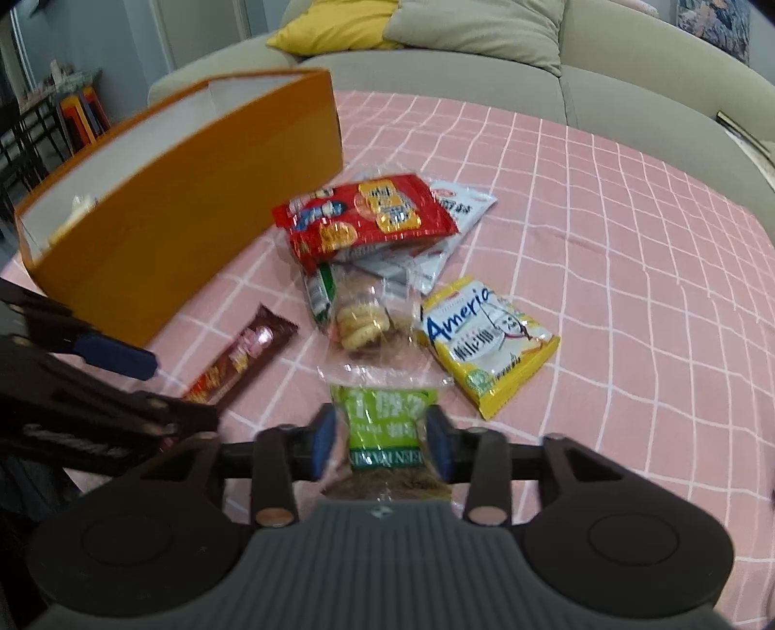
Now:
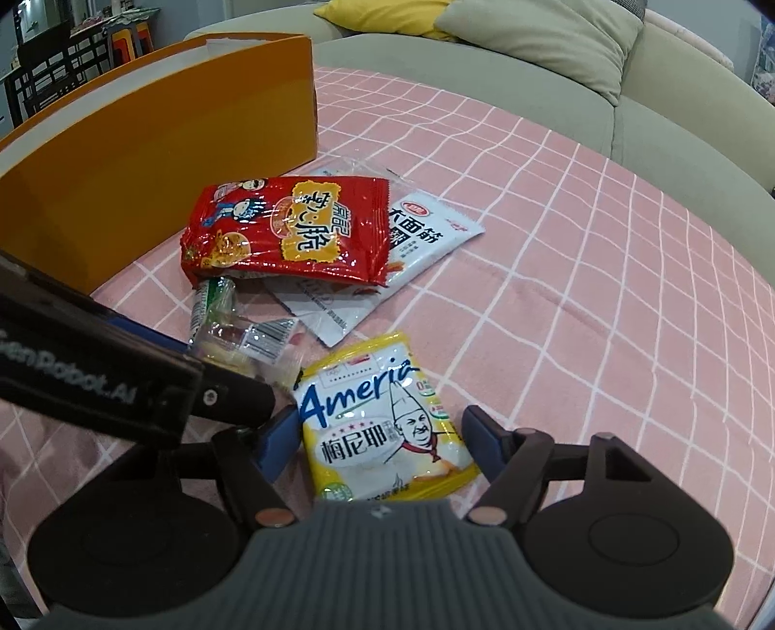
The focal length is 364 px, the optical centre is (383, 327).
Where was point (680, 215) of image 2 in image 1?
[636, 158]
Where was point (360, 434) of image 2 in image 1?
[474, 338]
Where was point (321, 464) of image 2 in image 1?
[458, 362]
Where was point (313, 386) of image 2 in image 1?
[429, 318]
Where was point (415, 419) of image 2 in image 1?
[506, 320]
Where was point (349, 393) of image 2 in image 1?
[456, 316]
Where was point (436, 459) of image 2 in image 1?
[530, 338]
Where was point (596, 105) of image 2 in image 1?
[543, 80]
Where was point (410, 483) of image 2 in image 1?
[520, 357]
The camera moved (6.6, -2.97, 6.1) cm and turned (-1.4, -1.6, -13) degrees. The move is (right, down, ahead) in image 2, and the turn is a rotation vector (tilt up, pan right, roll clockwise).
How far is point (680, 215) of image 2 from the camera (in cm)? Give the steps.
In image 1: (636, 158)
Lens distortion: too large to triangulate
Depth by eye ≈ 28.9 cm
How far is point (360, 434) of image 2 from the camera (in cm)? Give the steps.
In image 1: (474, 338)
Lens distortion: small
With the camera's turn undone = (474, 338) rotated by (1.4, 1.6, 13) degrees = (481, 351)
Parallax in x = 481 - 360 = 121 px
Pixels from centre = 481 - 383 = 98 px
Depth = (focal length * move right - pixels from centre * move ahead) / parallax = (364 * 6.6 - 98 * 6.1) / 121 = (2402.4 - 597.8) / 121 = 1804.6 / 121 = 14.9 cm
